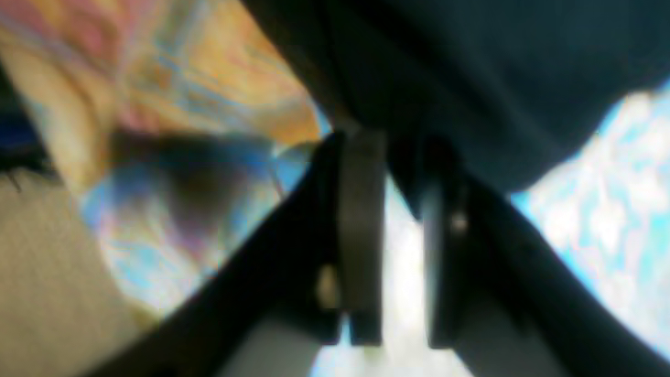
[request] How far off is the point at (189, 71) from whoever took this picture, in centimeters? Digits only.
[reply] 14.1
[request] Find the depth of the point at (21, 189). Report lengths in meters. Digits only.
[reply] 0.836
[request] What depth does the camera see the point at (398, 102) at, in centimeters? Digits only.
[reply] 13.3
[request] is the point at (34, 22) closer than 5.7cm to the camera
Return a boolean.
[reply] false
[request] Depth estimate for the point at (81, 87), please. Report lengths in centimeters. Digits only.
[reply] 13.9
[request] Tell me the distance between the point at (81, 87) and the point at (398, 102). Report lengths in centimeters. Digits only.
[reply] 8.3
